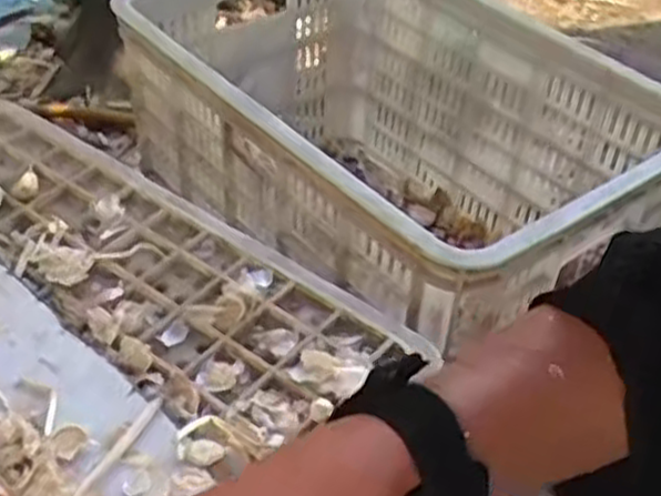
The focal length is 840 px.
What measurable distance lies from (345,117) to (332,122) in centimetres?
2.4

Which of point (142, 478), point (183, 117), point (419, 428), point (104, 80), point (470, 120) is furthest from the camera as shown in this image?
point (104, 80)

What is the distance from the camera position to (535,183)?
93.4cm

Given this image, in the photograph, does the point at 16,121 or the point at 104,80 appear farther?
the point at 104,80

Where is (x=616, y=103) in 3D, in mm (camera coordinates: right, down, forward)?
(276, -140, 800)

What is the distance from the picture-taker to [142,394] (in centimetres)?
51.1

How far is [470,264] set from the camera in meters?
0.584

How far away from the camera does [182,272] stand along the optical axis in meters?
0.602

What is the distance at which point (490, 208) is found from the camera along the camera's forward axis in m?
0.991

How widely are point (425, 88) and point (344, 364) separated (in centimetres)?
54.2

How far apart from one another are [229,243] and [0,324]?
161 millimetres

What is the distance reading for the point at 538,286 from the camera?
690mm

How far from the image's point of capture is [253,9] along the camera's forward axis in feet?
4.457

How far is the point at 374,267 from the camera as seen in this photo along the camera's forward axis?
677 mm

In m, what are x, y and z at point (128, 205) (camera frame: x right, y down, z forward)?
(-0.155, -0.032, 0.661)

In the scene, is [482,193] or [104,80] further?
[104,80]

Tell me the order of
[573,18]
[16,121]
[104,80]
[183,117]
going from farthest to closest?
[573,18], [104,80], [183,117], [16,121]

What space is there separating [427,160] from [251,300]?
0.530m

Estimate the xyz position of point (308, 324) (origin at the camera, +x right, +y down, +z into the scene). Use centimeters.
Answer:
(-1.5, 5.3, 58.0)

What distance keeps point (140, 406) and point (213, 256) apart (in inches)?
6.08

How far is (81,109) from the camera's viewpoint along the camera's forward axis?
3.788 ft

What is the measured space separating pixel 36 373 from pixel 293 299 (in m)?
0.171

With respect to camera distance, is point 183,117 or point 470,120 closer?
point 183,117
